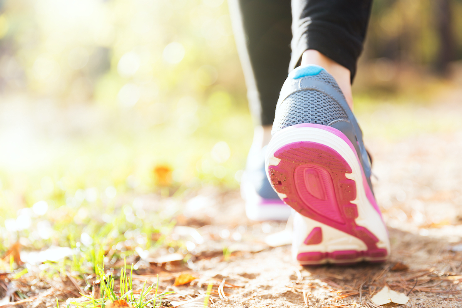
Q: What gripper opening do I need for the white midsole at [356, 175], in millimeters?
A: 94 millimetres
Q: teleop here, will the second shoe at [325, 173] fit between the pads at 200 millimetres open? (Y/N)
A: Y
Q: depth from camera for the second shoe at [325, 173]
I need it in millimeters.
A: 437 millimetres
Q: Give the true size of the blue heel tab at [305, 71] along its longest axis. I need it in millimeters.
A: 33 millimetres
